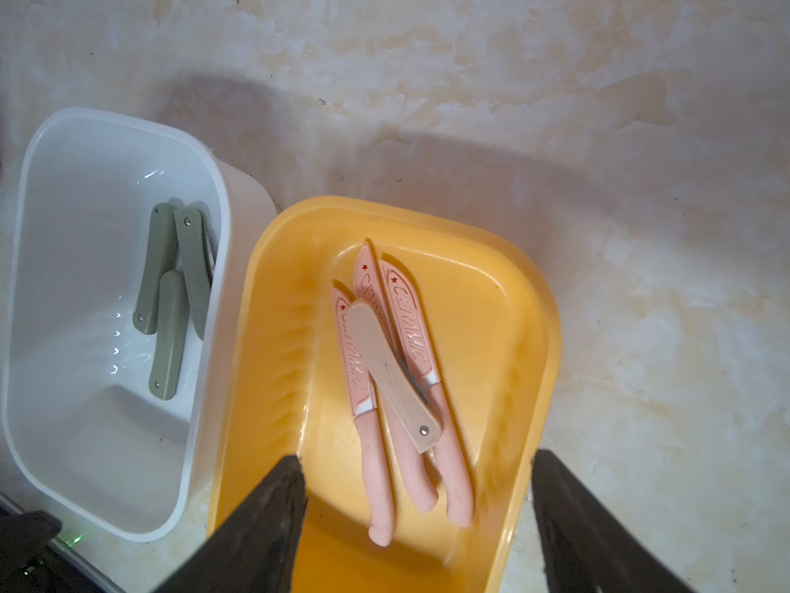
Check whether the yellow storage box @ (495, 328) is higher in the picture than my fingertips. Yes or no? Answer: yes
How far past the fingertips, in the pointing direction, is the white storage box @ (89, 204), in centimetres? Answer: 18.9 centimetres
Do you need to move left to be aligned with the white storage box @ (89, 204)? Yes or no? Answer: yes
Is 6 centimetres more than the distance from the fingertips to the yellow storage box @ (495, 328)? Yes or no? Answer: no
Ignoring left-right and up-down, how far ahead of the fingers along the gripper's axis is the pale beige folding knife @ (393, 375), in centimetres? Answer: 12.1 centimetres
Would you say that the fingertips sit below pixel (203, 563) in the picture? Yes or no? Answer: no
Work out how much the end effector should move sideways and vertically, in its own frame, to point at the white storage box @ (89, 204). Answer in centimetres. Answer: left by 24.7 centimetres; up by 3.1 centimetres
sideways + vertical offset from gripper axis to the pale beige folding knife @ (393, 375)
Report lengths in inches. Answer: left by 0.5 inches; down by 2.5 inches
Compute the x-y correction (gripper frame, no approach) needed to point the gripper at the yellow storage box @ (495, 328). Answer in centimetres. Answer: right by 5.4 centimetres; down by 2.8 centimetres
